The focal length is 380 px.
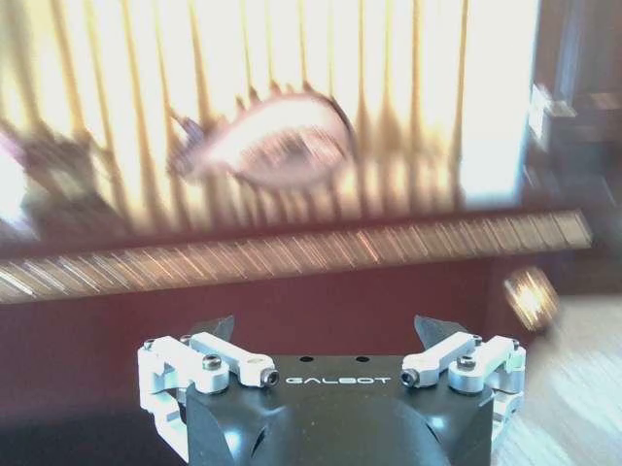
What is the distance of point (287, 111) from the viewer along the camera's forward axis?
1749 mm
